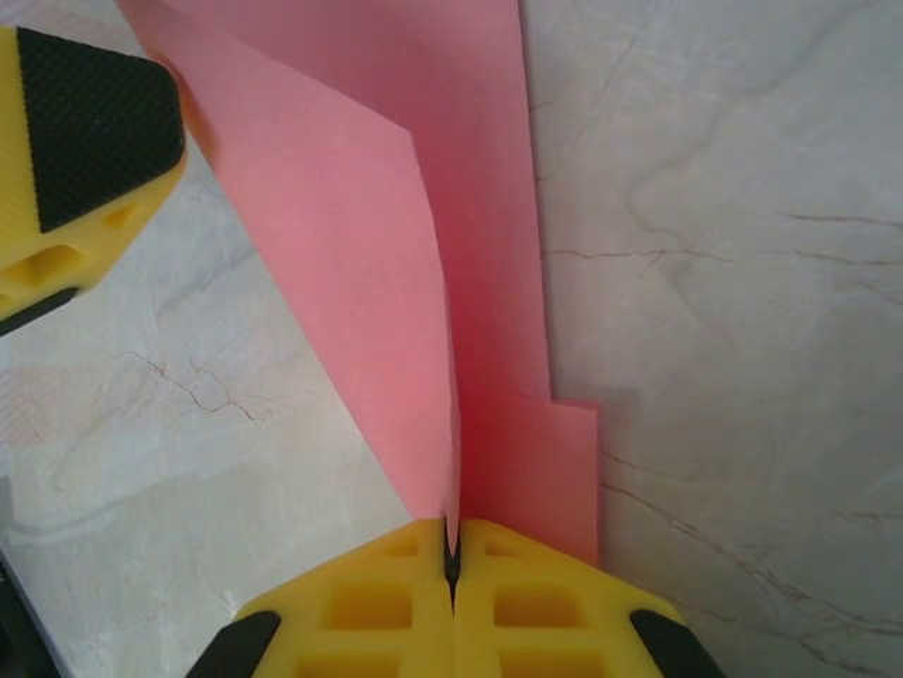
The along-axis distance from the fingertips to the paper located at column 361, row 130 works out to 4 centimeters.
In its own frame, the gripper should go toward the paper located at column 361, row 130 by 2 centimeters to the left and 6 centimeters up.
